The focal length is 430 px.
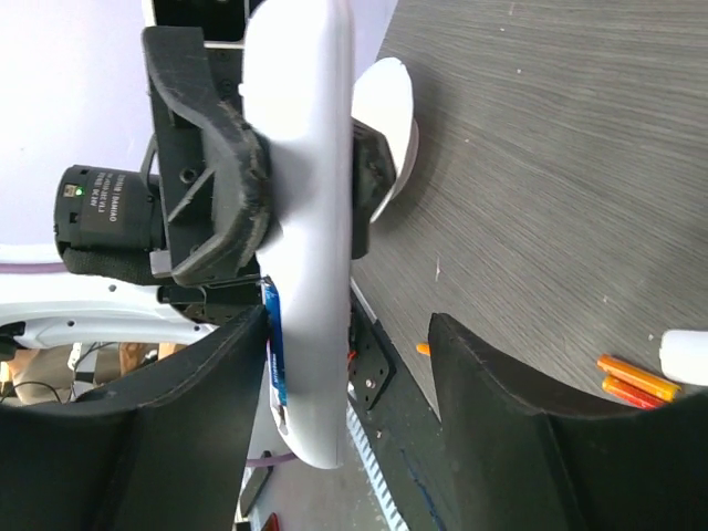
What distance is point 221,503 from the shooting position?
0.311 ft

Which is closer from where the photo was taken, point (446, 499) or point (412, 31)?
point (446, 499)

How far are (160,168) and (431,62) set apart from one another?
402mm

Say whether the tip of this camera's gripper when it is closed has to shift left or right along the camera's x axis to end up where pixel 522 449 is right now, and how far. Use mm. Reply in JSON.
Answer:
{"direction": "right", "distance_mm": 28}

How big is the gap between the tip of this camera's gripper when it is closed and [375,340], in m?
0.34

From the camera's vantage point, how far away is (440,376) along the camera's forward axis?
4.78 inches

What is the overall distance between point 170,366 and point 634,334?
25.9 centimetres

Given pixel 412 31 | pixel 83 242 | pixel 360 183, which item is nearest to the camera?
pixel 360 183

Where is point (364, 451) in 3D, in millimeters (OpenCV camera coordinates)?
(10, 205, 474)

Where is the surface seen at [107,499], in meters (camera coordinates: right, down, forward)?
(-0.033, 0.031, 0.057)

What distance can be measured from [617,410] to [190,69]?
0.529 feet

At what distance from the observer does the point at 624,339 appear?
0.839ft

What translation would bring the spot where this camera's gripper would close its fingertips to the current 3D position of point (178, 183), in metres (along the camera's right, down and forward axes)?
(-0.062, -0.048, 0.008)

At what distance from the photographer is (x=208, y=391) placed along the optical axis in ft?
0.28

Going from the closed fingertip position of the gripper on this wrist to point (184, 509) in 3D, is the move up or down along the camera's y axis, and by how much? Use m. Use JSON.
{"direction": "down", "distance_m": 0.026}

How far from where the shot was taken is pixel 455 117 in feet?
1.40

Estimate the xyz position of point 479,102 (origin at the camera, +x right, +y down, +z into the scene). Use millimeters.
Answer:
(114, -150, 398)

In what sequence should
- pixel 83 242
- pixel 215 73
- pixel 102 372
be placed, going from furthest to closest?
1. pixel 102 372
2. pixel 83 242
3. pixel 215 73

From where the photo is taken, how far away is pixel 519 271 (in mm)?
332

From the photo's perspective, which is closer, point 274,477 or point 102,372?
point 274,477

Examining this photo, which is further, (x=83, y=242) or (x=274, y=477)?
(x=274, y=477)

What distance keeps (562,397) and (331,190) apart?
2.51 inches

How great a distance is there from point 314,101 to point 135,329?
1.232ft

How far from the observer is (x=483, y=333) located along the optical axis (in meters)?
0.35

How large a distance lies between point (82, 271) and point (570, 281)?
0.30 metres

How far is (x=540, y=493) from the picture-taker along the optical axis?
6.3cm

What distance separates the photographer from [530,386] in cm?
8.1
